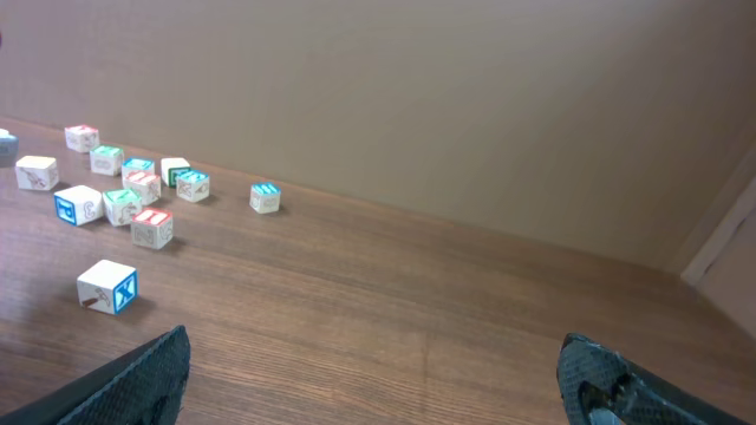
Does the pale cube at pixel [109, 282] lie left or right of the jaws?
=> Left
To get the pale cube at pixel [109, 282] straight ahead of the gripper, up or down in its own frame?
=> Down
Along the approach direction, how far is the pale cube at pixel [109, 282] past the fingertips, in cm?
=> 18.0 cm
